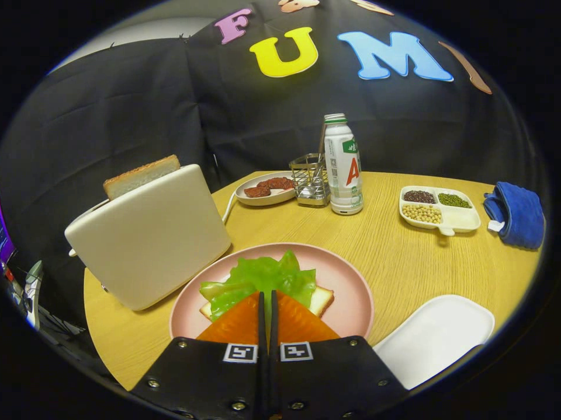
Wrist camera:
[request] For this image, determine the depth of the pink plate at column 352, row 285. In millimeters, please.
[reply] Roughly 176 millimeters from the viewpoint.
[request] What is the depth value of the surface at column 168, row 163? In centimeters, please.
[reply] 22.1 centimeters.
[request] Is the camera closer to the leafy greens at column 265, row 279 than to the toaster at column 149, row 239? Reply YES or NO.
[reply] YES
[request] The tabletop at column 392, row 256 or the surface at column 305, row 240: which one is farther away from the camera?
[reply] The surface at column 305, row 240 is more distant.
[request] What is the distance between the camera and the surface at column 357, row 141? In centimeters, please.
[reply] Depth: 57.9 centimeters.
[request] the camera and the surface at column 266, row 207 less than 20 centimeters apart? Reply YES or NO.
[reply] NO
